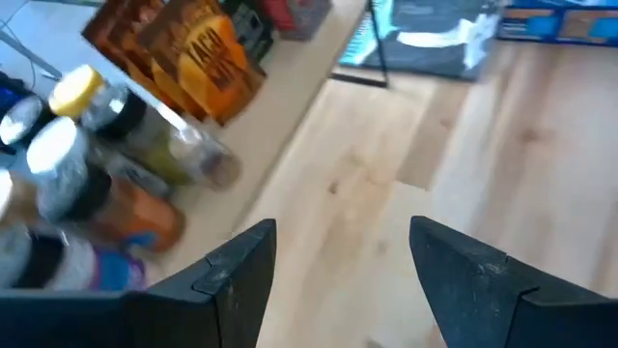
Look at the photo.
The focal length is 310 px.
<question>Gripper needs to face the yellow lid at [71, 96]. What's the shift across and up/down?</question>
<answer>20.7 cm left; 3.1 cm up.</answer>
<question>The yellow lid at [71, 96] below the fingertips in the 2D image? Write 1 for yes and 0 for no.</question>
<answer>0.</answer>
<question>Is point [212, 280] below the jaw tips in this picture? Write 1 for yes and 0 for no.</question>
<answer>1.</answer>
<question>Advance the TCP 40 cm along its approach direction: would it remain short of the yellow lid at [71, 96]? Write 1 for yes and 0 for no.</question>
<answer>0</answer>
